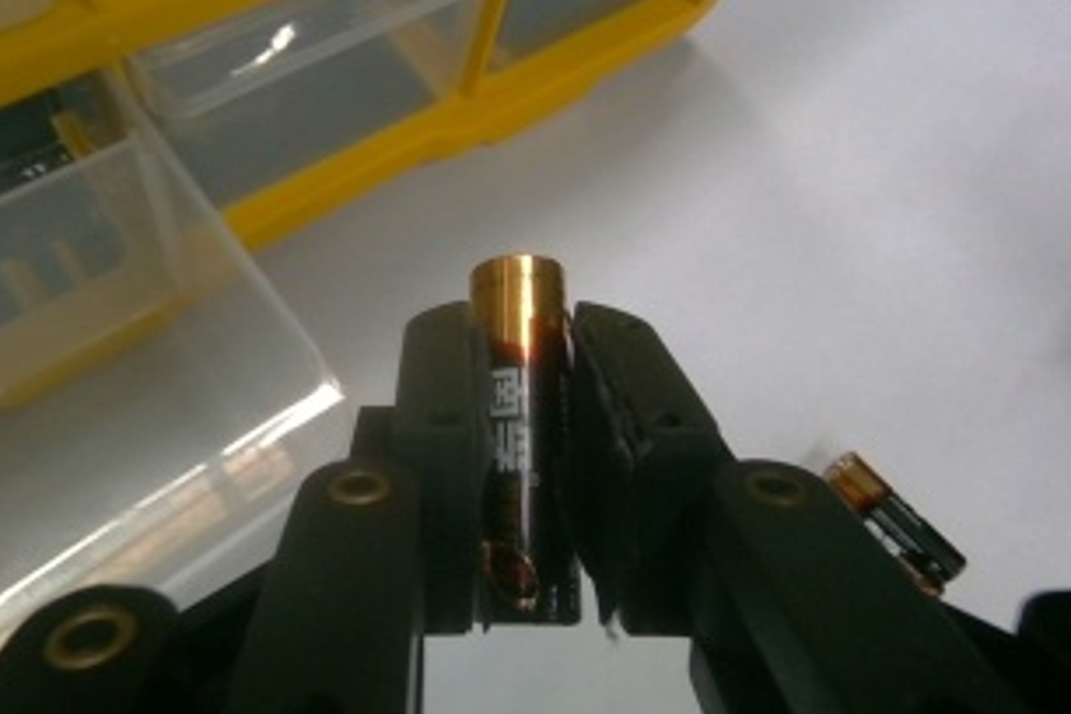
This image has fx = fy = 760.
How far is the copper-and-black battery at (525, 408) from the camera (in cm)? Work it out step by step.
Physical size ≈ 4.8 cm
Opposite edges: (520, 256), (532, 620)
Size in pixels = sqrt((532 - 520)^2 + (620 - 256)^2) = 364 px
Depth = focal length * physical size / size in pixels = 760 * 4.8 / 364 = 10.0 cm
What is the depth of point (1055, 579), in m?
0.27
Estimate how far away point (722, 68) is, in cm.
34.5
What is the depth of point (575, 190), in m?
0.30
